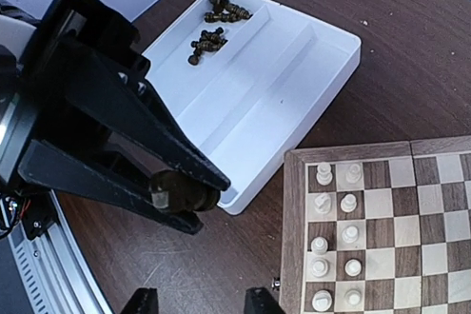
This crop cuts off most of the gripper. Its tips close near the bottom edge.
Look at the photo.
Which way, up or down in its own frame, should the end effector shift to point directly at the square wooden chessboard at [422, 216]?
The gripper should go down.
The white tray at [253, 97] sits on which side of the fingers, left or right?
Easy: right.
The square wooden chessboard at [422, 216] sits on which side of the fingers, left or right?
Easy: right.
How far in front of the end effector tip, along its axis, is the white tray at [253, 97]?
33.5 cm in the pointing direction.
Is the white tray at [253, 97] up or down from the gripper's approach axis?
Move the gripper down.
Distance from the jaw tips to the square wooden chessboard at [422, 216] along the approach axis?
It's 14.1 cm.
